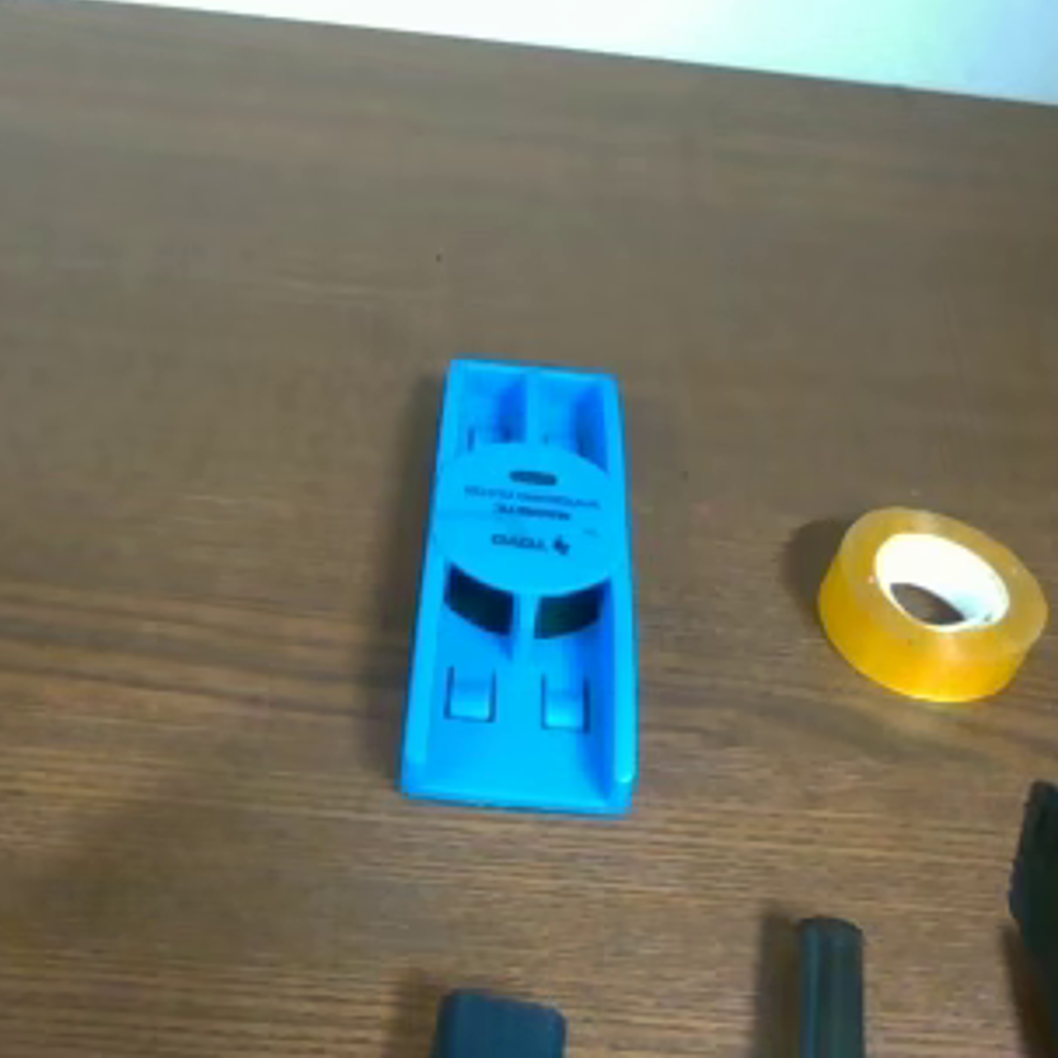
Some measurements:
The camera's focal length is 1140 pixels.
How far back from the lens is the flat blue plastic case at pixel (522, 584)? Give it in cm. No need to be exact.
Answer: 28 cm.
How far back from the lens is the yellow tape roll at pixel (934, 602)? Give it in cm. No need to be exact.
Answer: 32 cm.
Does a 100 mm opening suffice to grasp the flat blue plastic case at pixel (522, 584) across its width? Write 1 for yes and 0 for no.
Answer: 1
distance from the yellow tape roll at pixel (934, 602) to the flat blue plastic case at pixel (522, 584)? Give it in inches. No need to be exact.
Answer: 5 in.
